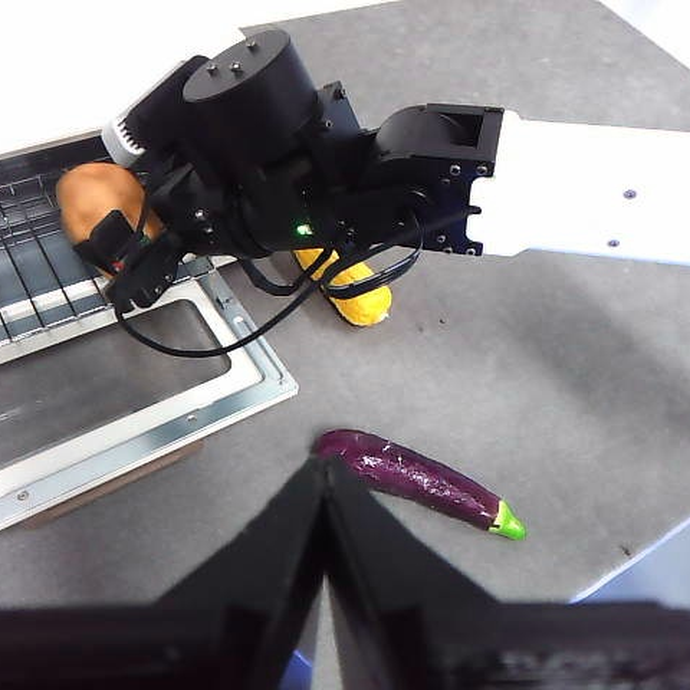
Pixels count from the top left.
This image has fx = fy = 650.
### Grasp planning: width of the eggplant?
Roughly 3.5 cm

### Longest visible extent of the eggplant?
Roughly 17.0 cm

### For this image, determine the depth of the open oven.
Roughly 54.7 cm

